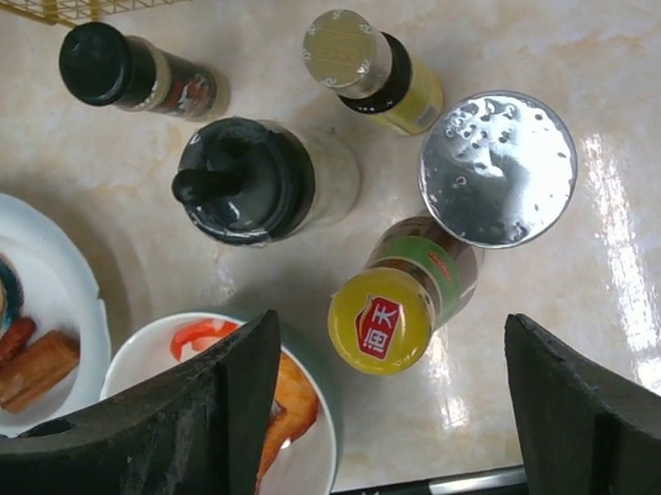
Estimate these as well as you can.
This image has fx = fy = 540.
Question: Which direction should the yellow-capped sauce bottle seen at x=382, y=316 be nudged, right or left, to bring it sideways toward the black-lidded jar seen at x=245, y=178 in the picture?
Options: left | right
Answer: left

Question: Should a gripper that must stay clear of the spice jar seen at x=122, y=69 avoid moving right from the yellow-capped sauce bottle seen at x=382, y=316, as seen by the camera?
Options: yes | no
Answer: no

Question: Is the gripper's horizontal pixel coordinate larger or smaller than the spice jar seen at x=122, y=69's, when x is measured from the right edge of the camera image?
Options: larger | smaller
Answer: smaller

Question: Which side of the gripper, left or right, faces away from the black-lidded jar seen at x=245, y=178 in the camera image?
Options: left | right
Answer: right

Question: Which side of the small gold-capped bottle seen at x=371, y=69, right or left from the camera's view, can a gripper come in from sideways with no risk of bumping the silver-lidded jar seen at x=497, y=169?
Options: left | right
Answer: left

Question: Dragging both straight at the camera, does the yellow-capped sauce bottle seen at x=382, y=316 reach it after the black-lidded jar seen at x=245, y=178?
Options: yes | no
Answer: no

